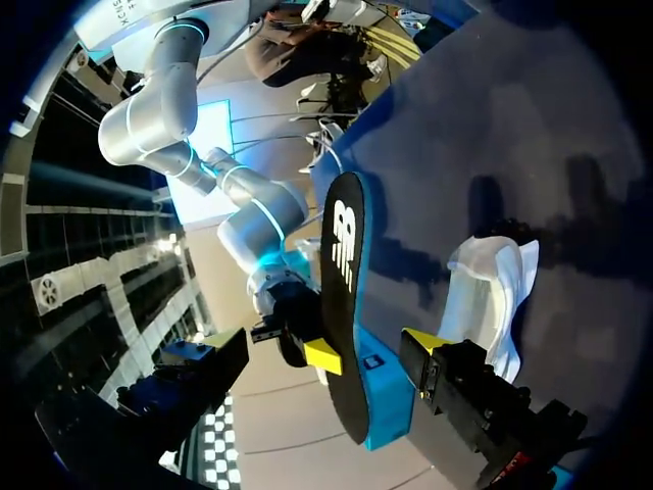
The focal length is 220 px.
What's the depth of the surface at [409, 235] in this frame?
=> That's 0.41 m.
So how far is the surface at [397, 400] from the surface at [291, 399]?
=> It's about 2.10 m.
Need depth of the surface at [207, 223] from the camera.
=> Its depth is about 1.99 m.
